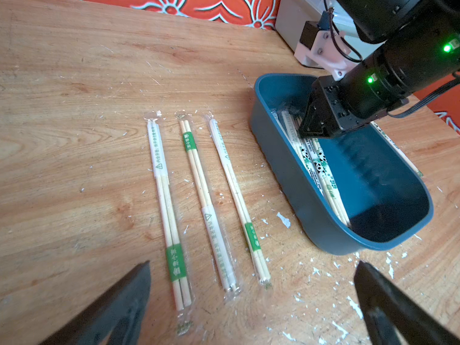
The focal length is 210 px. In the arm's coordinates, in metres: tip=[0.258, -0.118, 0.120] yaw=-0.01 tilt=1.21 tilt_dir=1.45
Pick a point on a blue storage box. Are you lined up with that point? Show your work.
Blue storage box: pixel (385, 193)
Where the gripper would land if lowered vertically: (214, 306)
Error right in the image ≈ 0.221 m
Error up in the image ≈ 0.127 m
Image right, in the arm's axes = (cos(yaw), sin(yaw)) = (cos(-0.01), sin(-0.01)) = (1.000, -0.010)
Image up, in the arm's axes = (-sin(yaw), cos(yaw)) = (0.010, 1.000)
Move = error right × image right + error up × image up = 0.221 × (1.000, -0.010) + 0.127 × (0.010, 1.000) = (0.222, 0.125) m
Target = tip + move = (0.258, -0.118) + (0.222, 0.125) = (0.480, 0.007) m
Distance to move = √(0.222² + 0.125²) = 0.255 m
Lined up (within 0.02 m)? 0.255 ≥ 0.02, so no
